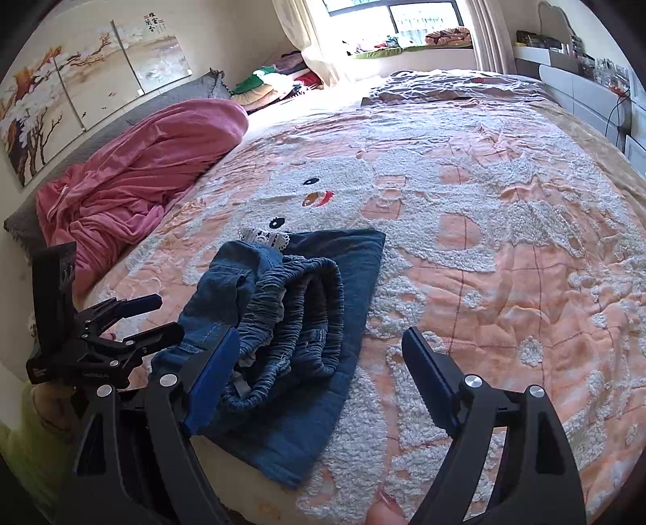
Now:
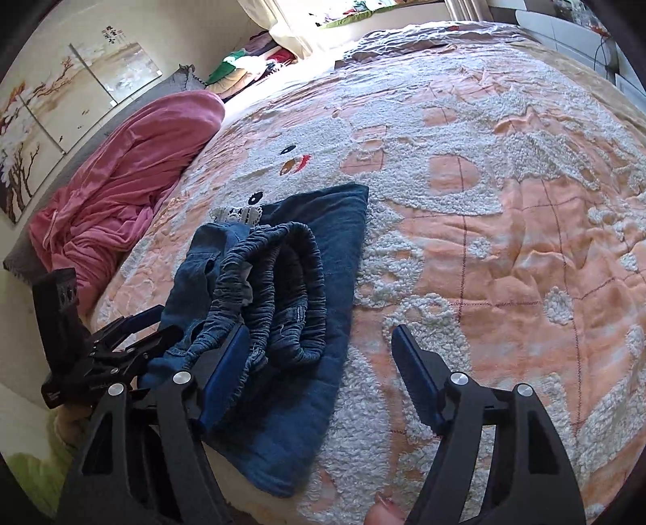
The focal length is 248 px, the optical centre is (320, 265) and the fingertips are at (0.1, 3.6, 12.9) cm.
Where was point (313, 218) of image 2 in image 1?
[335, 254]
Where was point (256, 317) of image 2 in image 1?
[285, 332]
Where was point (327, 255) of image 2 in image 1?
[345, 288]
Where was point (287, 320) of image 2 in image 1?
[311, 339]
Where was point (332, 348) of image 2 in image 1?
[344, 366]
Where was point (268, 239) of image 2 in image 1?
[304, 269]
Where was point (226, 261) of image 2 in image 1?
[267, 282]
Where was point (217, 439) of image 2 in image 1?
[230, 435]
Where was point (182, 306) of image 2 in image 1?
[204, 311]
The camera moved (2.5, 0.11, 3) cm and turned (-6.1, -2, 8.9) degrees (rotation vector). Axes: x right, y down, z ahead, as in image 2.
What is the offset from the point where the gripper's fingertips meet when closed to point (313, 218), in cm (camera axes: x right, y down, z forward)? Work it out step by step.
In image 1: (335, 254)
Lens distortion: small
Without the rotation = (335, 254) rotated by (6.1, 2, -8.9) degrees = (340, 224)
Shift in x = 340 - 313 = 27 px
Pixels from centre = 340 - 320 = 20 px
Depth = (focal length * move right - pixels from centre * move ahead) / shift = (248 * 2.5 - 20 * 3) / 27 = (620 - 60) / 27 = 560 / 27 = 20.7 cm
Right of the camera = (x - centre x) * depth / focal length = (313 - 320) * 20.7 / 248 = -0.6 cm
Down from the camera = (y - centre y) * depth / focal length = (218 - 265) * 20.7 / 248 = -3.9 cm
Offset = (right, down, depth) - fingertips = (-0.6, -3.9, 20.7) - (0.1, 3.6, 12.9) = (-0.7, -7.5, 7.8) cm
Would closing now pinch that exact spot? no
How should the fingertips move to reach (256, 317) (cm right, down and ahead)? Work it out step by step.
In image 1: (285, 332)
Lens distortion: small
Without the rotation = (285, 332) rotated by (6.1, 2, -8.9) degrees = (303, 308)
Shift in x = 303 - 256 = 47 px
Pixels from centre = 303 - 320 = -17 px
Depth = (focal length * move right - pixels from centre * move ahead) / shift = (248 * 2.5 - (-17) * 3) / 47 = (620 - (-51)) / 47 = 671 / 47 = 14.3 cm
Right of the camera = (x - centre x) * depth / focal length = (256 - 320) * 14.3 / 248 = -3.7 cm
Down from the camera = (y - centre y) * depth / focal length = (317 - 265) * 14.3 / 248 = 3.0 cm
Offset = (right, down, depth) - fingertips = (-3.7, 3.0, 14.3) - (0.1, 3.6, 12.9) = (-3.8, -0.6, 1.4) cm
Would closing now pinch that exact spot? maybe
